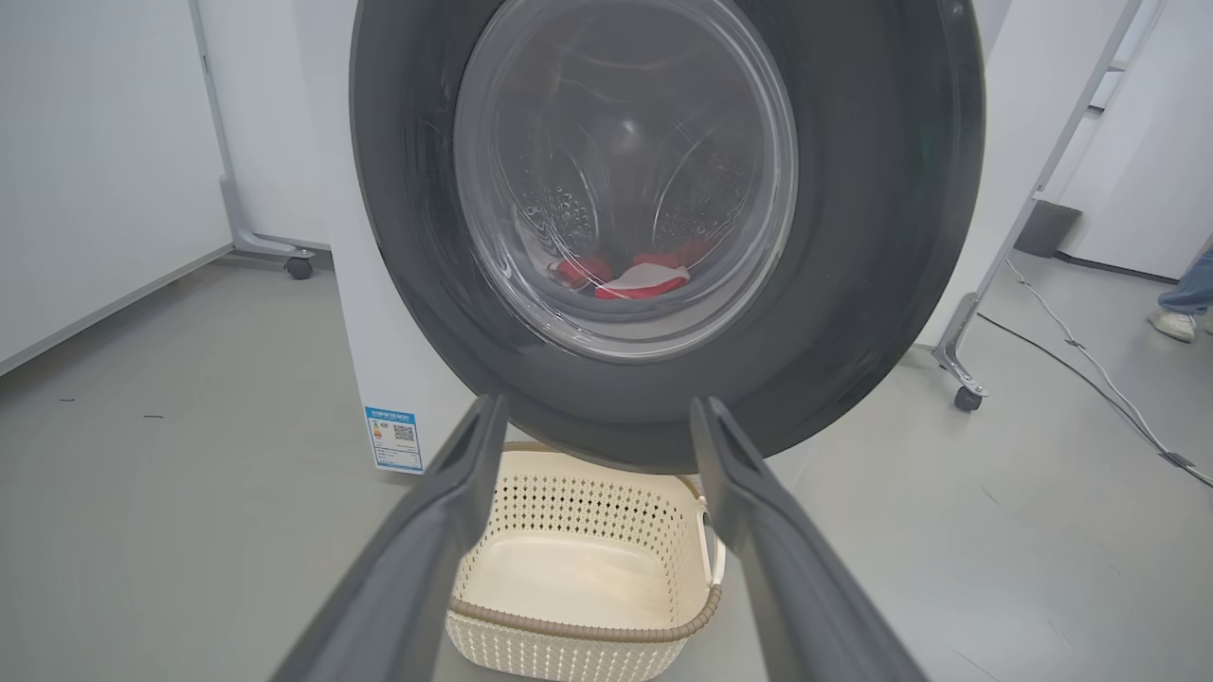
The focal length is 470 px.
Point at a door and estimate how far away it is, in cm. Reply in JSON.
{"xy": [881, 238], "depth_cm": 26.7}
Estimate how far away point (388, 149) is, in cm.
39.5
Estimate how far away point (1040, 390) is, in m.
1.250
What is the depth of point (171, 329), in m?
0.910
